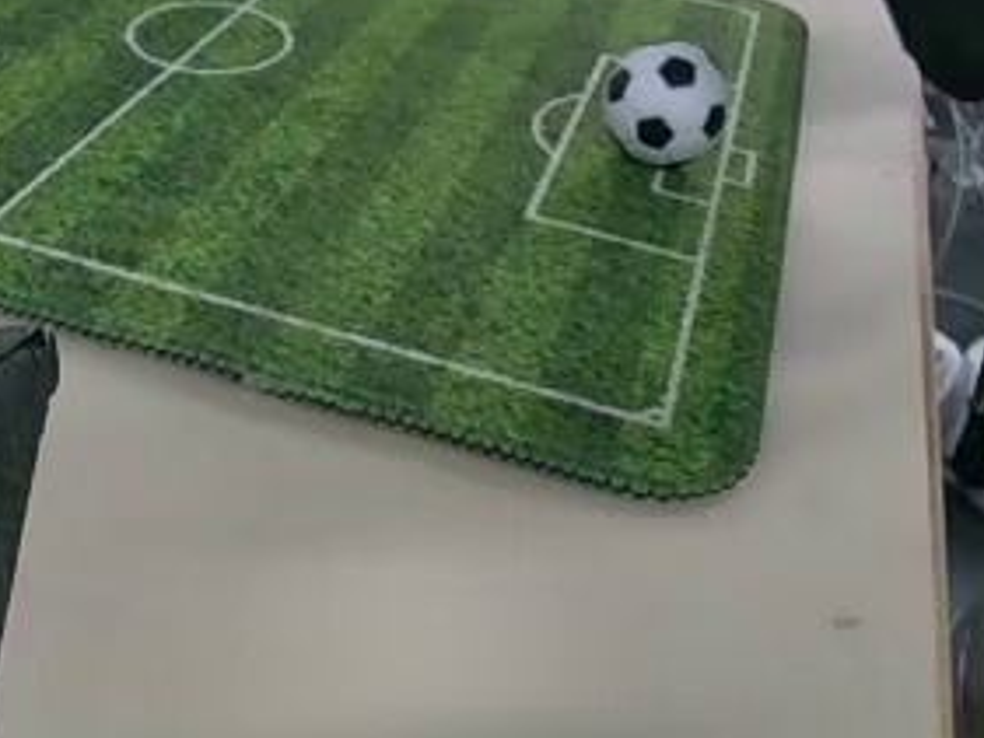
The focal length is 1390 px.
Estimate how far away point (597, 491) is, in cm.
18.1
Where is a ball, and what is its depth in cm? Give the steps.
Location: (663, 99)
Edge pixels: (668, 43), (668, 166)
Size in the image = 166 - 43 = 123 px
Actual size: about 2.3 cm
Depth = focal length * actual size / size in the image = 1390 * 2.3 / 123 = 26.0 cm
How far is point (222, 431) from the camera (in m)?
0.182
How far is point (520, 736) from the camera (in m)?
0.148
